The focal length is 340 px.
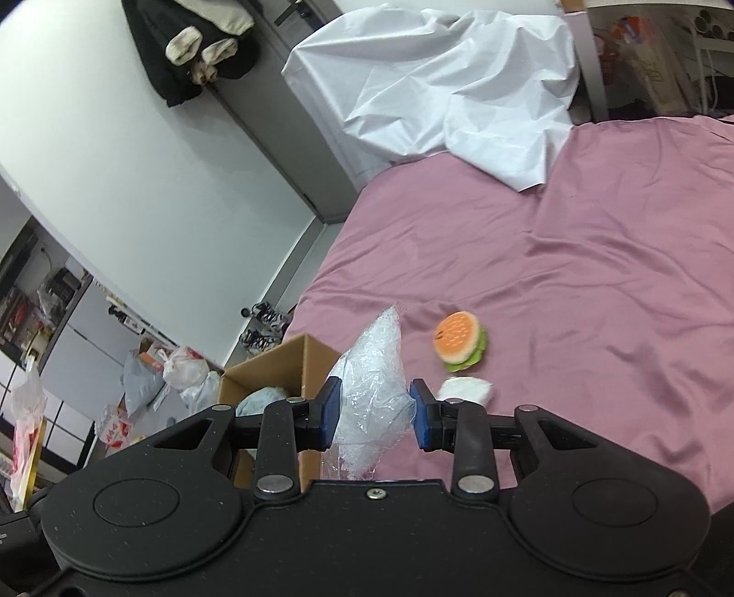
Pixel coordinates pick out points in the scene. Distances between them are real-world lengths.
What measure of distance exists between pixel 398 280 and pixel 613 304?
275 mm

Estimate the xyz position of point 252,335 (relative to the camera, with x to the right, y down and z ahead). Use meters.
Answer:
(-0.476, 0.126, 1.260)

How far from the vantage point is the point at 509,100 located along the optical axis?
55.2 cm

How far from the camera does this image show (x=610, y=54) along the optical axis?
0.445m

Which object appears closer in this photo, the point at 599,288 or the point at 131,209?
the point at 599,288

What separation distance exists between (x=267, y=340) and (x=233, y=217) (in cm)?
58.1

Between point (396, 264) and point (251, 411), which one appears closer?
point (251, 411)

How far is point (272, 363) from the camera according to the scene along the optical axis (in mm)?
377

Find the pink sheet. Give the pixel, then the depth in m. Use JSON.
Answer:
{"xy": [596, 276], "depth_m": 0.292}

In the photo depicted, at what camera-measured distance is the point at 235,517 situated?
0.147ft

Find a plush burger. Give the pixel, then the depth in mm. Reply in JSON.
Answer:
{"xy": [460, 341], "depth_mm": 314}

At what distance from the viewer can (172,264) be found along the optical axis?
1.193 meters

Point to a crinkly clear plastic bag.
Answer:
(371, 386)

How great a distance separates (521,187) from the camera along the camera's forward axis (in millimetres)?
419

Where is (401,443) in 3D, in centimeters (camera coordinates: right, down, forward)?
(2.5, 13.8, 31.6)

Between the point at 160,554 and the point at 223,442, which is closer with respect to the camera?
the point at 160,554

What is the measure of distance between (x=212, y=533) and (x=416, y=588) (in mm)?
32

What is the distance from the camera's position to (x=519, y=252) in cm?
37.0

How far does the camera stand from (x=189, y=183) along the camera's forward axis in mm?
1215

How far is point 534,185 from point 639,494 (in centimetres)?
45.6
